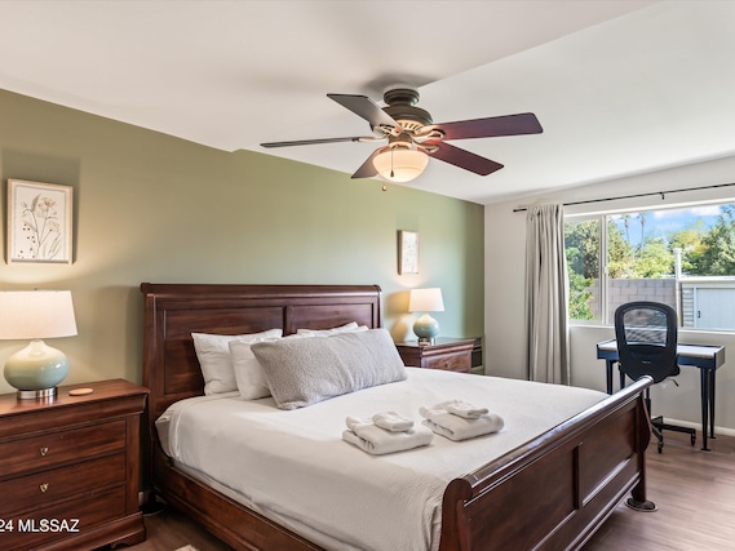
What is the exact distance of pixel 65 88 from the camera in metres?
2.51

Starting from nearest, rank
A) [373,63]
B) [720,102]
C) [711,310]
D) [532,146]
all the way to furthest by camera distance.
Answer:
[373,63] < [720,102] < [532,146] < [711,310]

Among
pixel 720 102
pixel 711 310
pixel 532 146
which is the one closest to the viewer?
pixel 720 102

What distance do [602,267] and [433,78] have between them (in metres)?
3.73

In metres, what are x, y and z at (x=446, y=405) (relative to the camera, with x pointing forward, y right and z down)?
(2.28, 0.37, 0.62)

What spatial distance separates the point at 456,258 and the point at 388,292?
1243 mm

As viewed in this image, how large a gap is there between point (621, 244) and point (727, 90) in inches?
97.9

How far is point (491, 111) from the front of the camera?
2.90 m

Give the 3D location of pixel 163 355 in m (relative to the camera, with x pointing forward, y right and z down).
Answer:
(3.01, -1.25, 0.49)

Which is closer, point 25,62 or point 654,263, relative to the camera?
point 25,62

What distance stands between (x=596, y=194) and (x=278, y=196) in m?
3.33

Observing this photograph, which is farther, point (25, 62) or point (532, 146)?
point (532, 146)

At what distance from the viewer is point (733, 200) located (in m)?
4.20

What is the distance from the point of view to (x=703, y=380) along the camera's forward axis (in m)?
3.92

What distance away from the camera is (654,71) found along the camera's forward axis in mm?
2447

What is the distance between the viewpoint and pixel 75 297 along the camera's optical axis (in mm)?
2776

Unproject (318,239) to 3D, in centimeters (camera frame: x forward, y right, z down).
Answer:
(411, -41, -31)

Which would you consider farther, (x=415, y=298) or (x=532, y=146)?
(x=415, y=298)

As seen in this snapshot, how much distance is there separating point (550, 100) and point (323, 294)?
2176 mm

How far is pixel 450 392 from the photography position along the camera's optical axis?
294cm

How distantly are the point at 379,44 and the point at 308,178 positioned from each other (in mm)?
2158

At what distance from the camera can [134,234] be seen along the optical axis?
302 cm

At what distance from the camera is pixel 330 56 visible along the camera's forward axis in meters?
2.08
